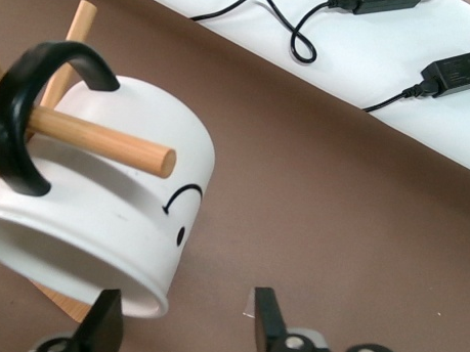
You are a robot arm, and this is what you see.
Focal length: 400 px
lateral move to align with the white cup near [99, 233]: Left: 29 mm.
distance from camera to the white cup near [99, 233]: 139 mm.
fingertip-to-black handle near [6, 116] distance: 102 mm.
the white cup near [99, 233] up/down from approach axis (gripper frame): Up: 38 mm.
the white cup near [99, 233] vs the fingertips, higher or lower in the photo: Higher.
